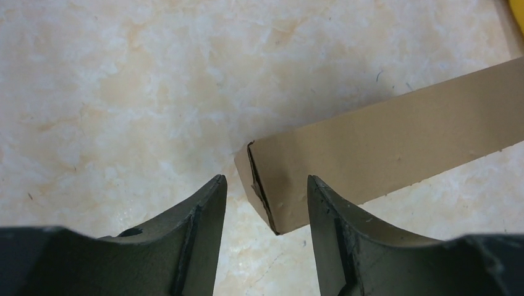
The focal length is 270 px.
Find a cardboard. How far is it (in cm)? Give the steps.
Position in the image: (376, 149)
Edges: (377, 103), (403, 187)
Span in pixels = √((403 − 377)² + (187 − 103)²) = 88 px
Physical span ≈ 5.9 cm
Depth = focal length × physical span ÷ span in pixels = 270 × 5.9 ÷ 88 = 18.1 cm
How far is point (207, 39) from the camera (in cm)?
35.1
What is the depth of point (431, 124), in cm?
18.5
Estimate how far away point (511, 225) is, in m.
0.402
